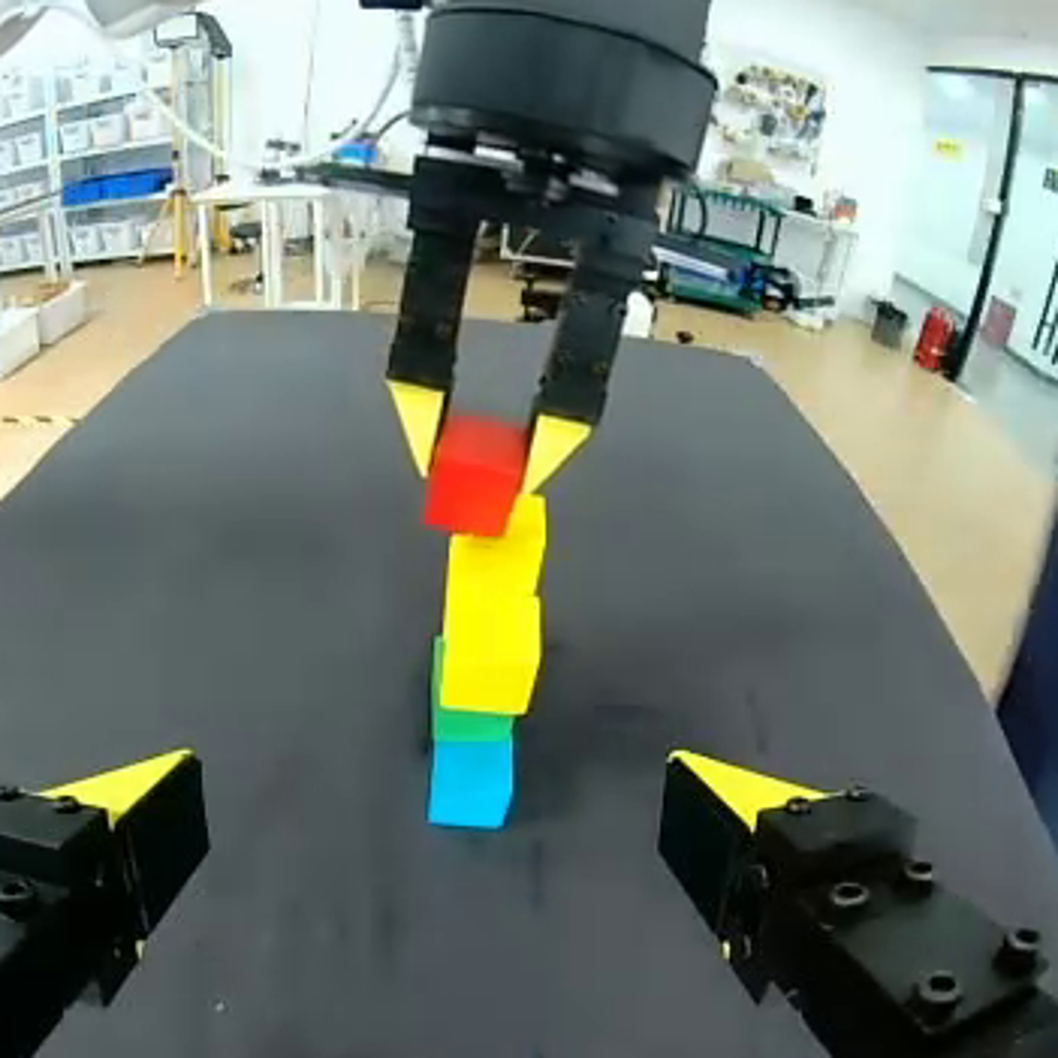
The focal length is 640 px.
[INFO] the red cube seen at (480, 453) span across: 0.031 m
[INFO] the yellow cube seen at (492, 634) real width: 0.031 m
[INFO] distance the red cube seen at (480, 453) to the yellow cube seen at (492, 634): 0.065 m
